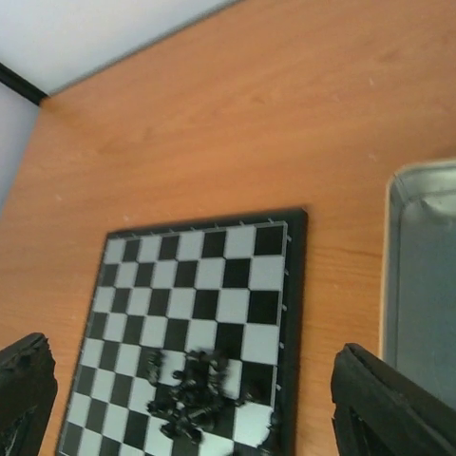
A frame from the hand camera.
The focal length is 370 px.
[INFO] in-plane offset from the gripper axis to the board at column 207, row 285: 0.5 in right, 6.1 in down
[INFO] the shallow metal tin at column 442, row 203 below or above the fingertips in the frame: above
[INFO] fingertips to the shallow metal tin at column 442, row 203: 10.8 in
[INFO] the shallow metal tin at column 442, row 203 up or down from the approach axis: down
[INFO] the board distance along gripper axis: 9.3 in
